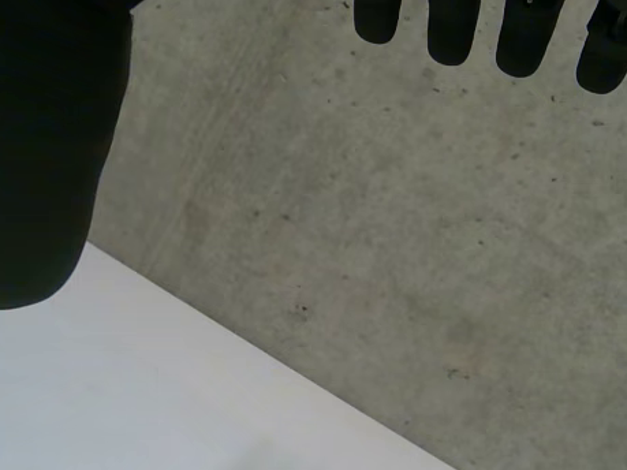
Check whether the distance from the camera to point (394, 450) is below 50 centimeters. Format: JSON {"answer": false}
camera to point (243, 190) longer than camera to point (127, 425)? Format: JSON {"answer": true}
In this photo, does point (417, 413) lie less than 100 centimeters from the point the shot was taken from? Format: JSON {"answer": true}
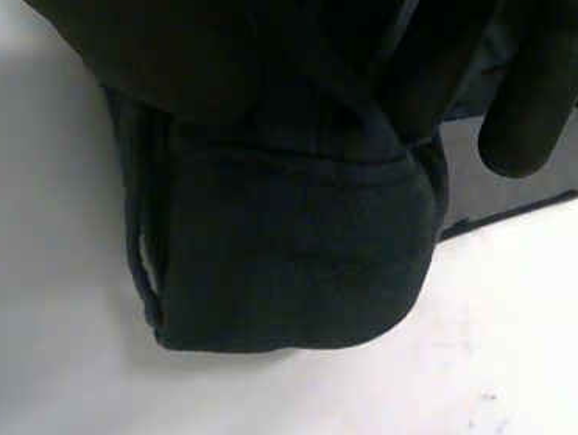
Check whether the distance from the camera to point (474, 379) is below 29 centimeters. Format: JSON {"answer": true}
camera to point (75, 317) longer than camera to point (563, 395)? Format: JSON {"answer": false}
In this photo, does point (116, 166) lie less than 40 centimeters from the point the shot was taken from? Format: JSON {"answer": true}
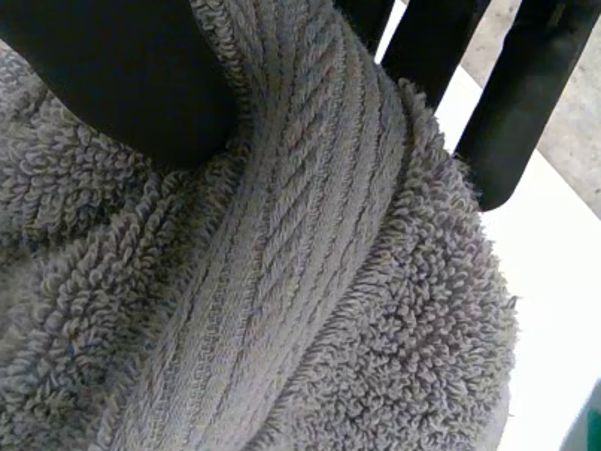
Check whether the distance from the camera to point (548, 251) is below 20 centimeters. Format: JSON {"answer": false}
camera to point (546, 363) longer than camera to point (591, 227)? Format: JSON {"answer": false}
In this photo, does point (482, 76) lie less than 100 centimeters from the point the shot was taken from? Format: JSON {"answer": true}
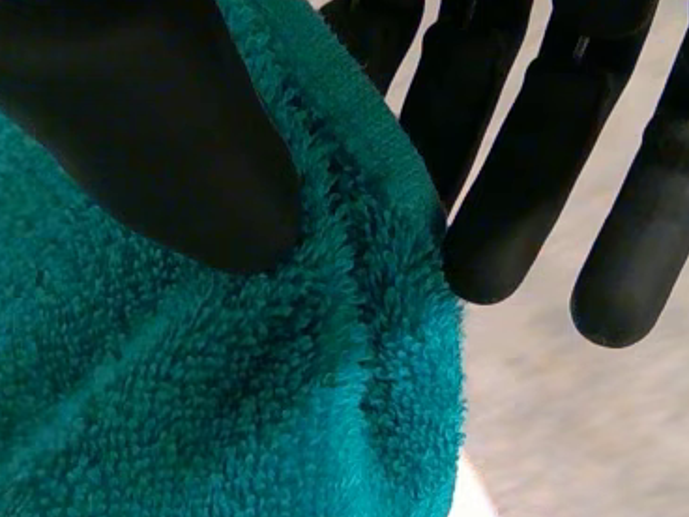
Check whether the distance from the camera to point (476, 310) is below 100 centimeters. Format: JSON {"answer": true}
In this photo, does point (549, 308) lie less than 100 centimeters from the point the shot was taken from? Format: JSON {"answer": true}
